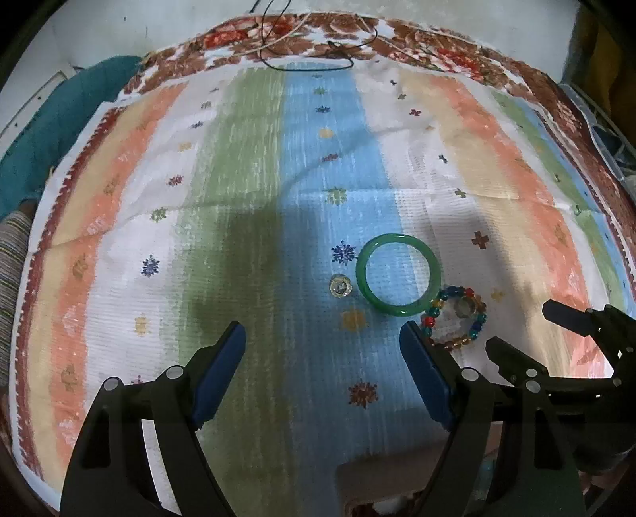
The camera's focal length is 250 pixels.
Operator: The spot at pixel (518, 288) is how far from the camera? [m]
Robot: Estimated at 0.192 meters.
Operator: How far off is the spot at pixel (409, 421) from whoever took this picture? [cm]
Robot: I'd estimate 14.9 centimeters.
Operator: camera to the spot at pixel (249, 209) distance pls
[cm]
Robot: 22.6 centimeters.
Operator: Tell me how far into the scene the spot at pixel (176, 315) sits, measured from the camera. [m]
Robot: Somewhere near 0.176 meters.
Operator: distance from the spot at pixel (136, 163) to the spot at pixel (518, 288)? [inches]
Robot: The distance is about 20.2 inches.
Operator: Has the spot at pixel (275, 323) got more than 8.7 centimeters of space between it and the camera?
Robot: yes
